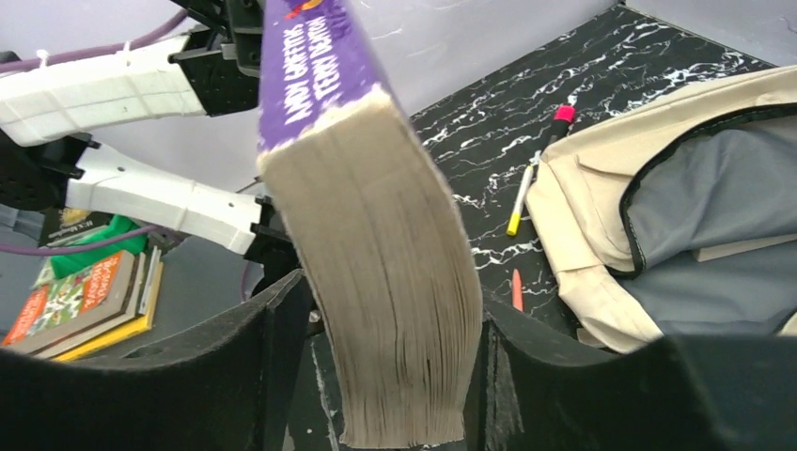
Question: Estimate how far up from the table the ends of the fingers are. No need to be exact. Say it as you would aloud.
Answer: Thirty-five centimetres.

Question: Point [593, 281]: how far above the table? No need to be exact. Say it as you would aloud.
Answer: Three centimetres.

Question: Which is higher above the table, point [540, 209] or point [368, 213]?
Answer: Point [368, 213].

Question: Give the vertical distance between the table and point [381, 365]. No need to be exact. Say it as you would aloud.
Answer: Thirty-eight centimetres.

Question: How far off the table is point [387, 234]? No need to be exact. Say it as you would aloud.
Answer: Forty-one centimetres.

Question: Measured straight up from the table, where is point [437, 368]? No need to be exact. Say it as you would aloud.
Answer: Thirty-seven centimetres.

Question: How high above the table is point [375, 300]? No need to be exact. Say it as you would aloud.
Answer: Forty centimetres.

